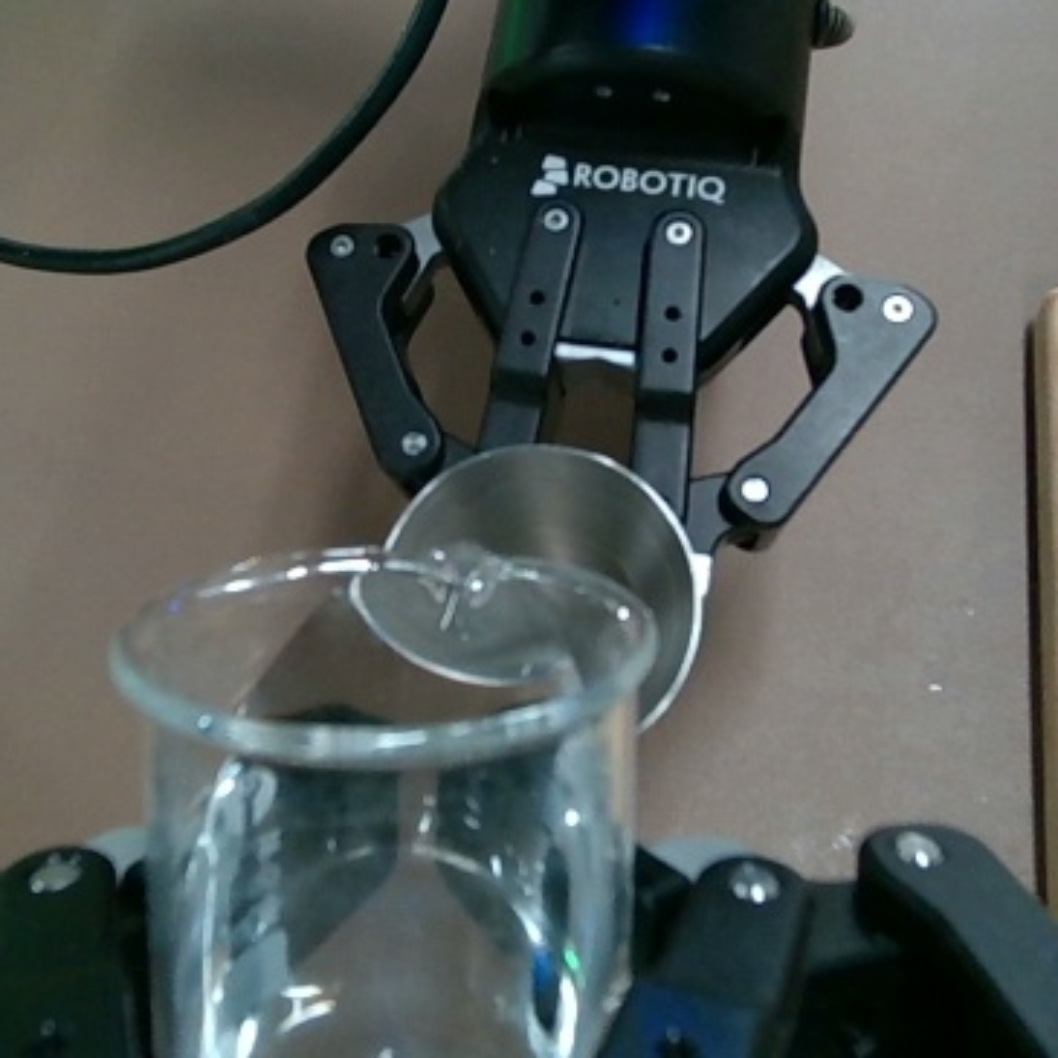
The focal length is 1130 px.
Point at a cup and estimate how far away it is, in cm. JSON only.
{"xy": [392, 856], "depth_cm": 11.6}
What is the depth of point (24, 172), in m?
0.437
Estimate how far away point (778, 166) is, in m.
0.208
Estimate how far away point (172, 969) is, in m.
0.094
